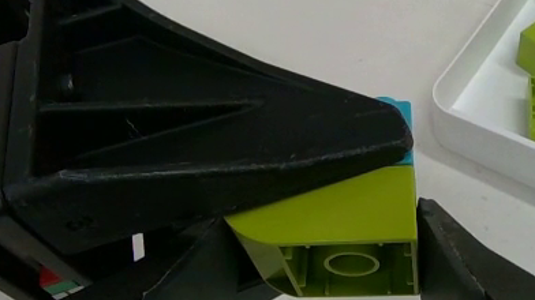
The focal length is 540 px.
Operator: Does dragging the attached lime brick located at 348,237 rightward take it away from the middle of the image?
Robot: Yes
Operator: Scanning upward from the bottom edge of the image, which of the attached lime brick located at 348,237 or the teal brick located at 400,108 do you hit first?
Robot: The attached lime brick
